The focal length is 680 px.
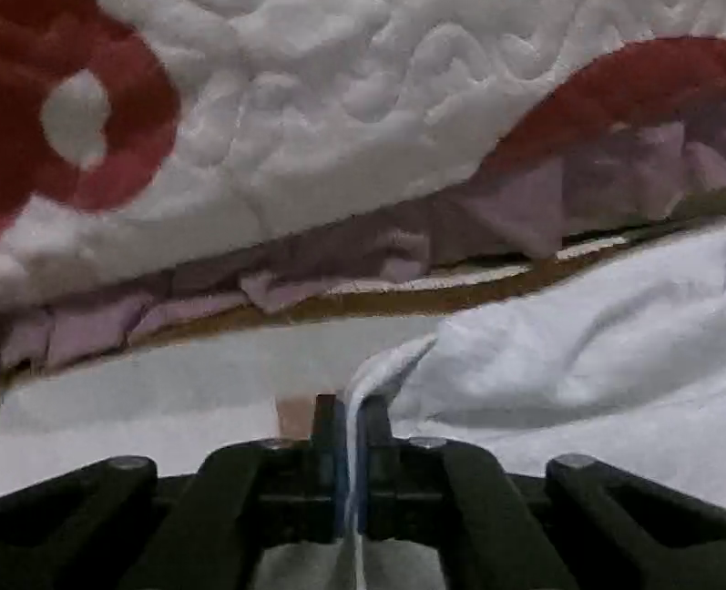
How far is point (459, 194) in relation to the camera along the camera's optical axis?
283mm

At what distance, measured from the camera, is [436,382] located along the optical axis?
0.641 ft

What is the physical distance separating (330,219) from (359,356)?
0.057 m

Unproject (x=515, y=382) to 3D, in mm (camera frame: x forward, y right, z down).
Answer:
(202, 46, 27)

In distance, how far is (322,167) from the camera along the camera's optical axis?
0.854ft

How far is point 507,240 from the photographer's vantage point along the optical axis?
0.300 meters

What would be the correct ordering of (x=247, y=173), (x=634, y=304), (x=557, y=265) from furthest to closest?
(x=557, y=265) → (x=247, y=173) → (x=634, y=304)

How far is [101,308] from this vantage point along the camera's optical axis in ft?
0.931

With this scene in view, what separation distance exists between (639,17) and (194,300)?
0.223 meters

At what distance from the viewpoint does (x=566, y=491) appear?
0.295ft

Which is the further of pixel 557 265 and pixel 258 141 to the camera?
pixel 557 265

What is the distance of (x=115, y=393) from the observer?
0.265 meters

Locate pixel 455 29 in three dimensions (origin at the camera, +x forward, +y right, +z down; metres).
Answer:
(0.233, 0.034, -0.096)

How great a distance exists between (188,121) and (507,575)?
211mm

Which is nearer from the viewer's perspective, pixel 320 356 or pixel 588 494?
pixel 588 494

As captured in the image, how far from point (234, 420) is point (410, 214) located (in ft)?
0.368

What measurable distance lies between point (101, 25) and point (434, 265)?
17.6cm

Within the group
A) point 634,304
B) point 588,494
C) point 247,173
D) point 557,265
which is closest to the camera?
point 588,494

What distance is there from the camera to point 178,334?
0.288 m

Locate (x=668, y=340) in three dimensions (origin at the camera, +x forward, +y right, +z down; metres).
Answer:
(0.212, 0.102, 0.016)

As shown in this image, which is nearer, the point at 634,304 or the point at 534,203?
the point at 634,304

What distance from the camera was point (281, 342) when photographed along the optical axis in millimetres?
282

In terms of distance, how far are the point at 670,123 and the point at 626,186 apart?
36 millimetres
